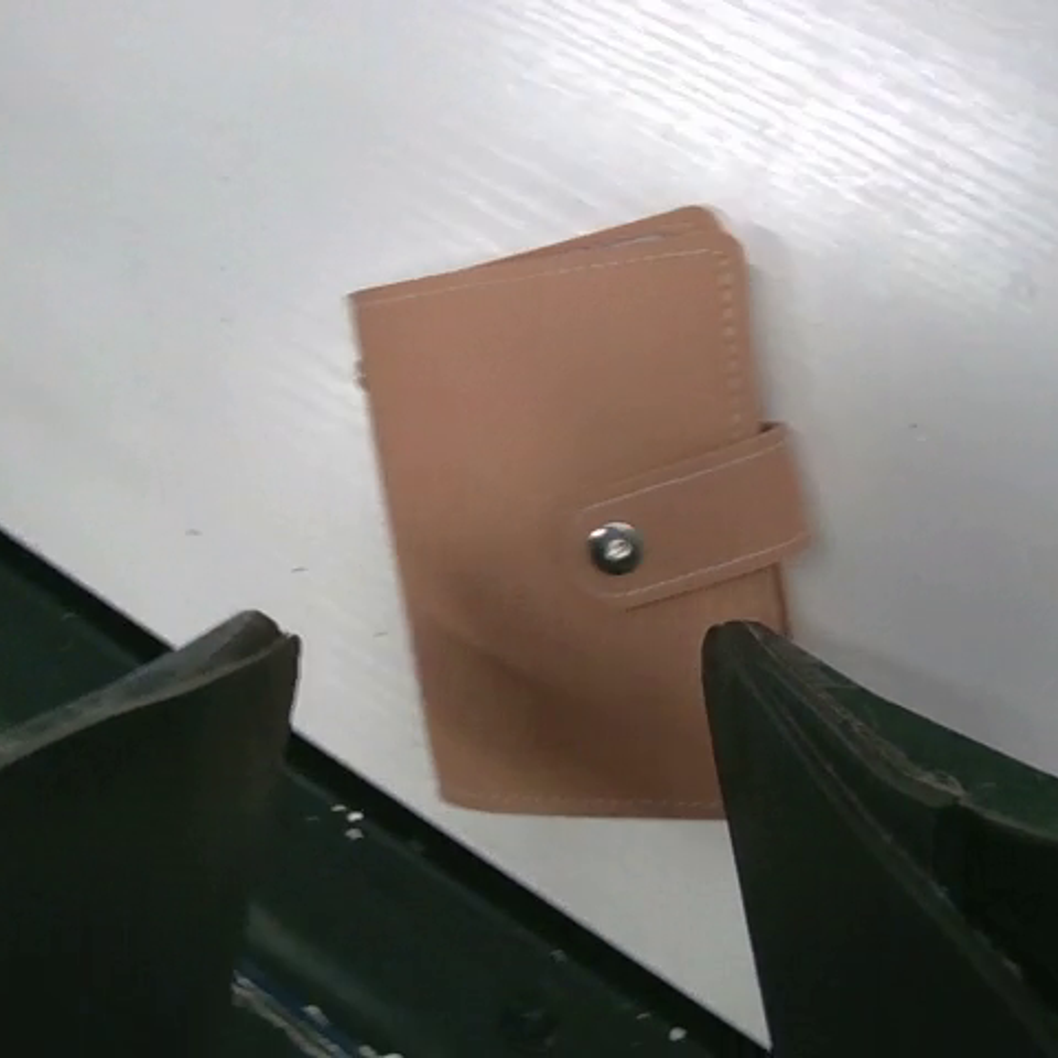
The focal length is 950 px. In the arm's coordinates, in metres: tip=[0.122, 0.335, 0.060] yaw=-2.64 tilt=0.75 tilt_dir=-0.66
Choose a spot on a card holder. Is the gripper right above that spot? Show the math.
Card holder: pixel (594, 505)
Going straight down, the gripper lands at: (562, 588)
Gap right in the picture ≈ 0.006 m
Gap up in the picture ≈ 0.016 m
Picture right, in the arm's axes = (cos(yaw), sin(yaw)) = (cos(-2.64), sin(-2.64)) = (-0.877, -0.481)
Picture up, in the arm's axes = (-sin(yaw), cos(yaw)) = (0.481, -0.877)
Move = gap right · picture right + gap up · picture up = 0.006 · (-0.877, -0.481) + 0.016 · (0.481, -0.877) = (0.002, -0.017) m
Goal = tip + move = (0.122, 0.335) + (0.002, -0.017) = (0.124, 0.318) m
Distance to move = √(0.002² + (-0.017)²) = 0.017 m
Lined up (within 0.02 m)? 0.017 < 0.02, so yes
